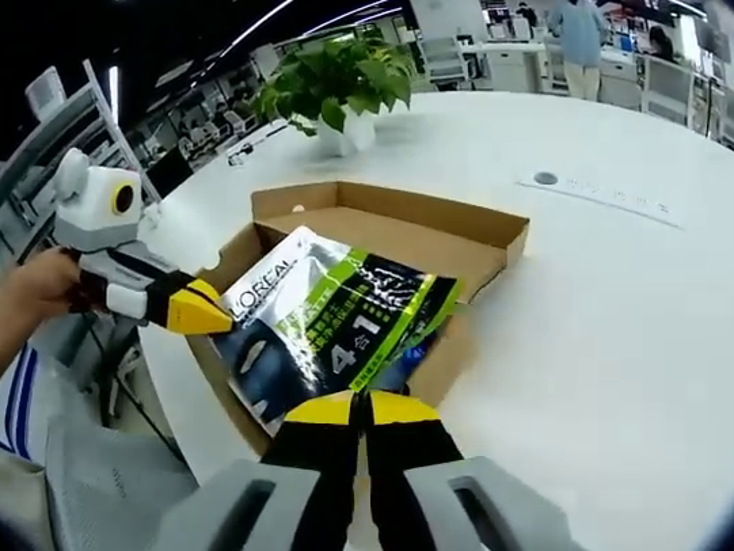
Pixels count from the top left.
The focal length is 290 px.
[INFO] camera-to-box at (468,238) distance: 315 mm
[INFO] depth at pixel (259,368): 167 mm
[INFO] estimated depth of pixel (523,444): 168 mm
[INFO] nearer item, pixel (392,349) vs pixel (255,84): Pixel (392,349)
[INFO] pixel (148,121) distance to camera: 4275 mm
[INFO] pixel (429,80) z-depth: 2618 mm
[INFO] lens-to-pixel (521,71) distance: 1967 mm
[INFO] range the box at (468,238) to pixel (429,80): 3195 mm
